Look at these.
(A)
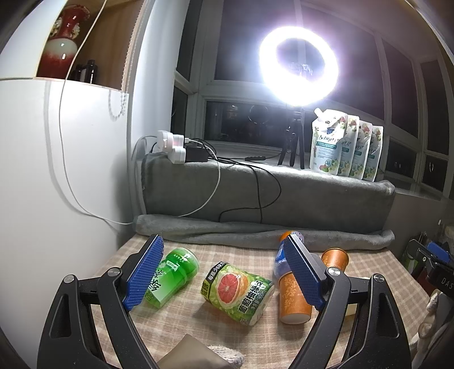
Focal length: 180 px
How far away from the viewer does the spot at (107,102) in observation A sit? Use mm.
309 millimetres.
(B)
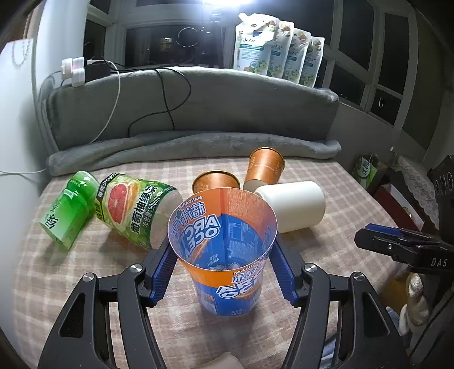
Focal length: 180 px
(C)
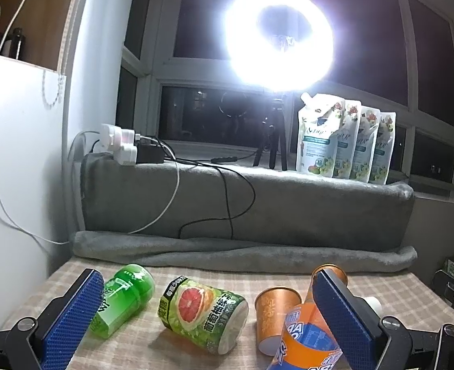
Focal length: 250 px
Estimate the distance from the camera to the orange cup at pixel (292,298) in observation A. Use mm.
219 millimetres.
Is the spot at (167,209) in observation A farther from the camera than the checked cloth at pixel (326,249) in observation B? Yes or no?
Yes.
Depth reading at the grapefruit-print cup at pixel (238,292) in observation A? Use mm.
210 millimetres.
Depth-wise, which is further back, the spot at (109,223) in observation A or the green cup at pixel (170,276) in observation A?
The spot at (109,223) in observation A.
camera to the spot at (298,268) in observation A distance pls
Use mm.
85 millimetres.
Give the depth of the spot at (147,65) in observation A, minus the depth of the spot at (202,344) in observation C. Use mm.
165 millimetres.
